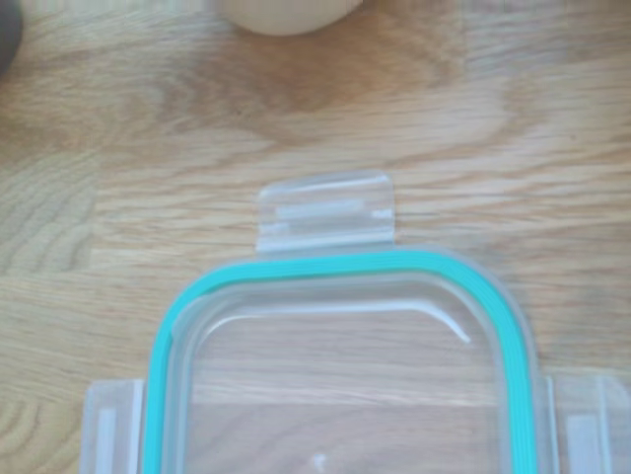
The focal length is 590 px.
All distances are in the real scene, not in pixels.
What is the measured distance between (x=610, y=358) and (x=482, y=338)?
1.35 inches

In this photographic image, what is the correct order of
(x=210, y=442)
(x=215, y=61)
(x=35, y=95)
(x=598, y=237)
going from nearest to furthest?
1. (x=598, y=237)
2. (x=210, y=442)
3. (x=215, y=61)
4. (x=35, y=95)

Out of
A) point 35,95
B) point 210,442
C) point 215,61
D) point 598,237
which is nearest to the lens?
point 598,237

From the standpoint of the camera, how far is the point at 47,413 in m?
0.23

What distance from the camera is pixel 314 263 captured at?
0.20 m

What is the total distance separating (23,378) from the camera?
236 millimetres

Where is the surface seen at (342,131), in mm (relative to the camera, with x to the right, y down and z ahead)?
(7, -38, 209)

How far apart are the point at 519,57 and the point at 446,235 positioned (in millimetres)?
63

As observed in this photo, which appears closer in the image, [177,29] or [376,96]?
[376,96]

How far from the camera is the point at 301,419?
19.2 centimetres

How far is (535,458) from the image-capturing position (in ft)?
0.54

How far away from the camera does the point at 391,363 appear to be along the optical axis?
0.18 m

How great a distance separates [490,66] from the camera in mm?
196

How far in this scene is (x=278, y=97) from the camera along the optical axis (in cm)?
22.2

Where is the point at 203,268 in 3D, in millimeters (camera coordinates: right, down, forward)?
(-44, 10, 217)

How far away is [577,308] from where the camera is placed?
0.17 meters

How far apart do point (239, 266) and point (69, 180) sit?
93 millimetres

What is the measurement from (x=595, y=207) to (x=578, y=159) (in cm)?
1.6

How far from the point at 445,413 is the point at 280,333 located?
0.06 m

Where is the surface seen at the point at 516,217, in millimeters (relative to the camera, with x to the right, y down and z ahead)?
(59, -7, 181)

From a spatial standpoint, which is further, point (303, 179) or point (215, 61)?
point (215, 61)

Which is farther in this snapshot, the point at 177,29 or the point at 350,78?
the point at 177,29
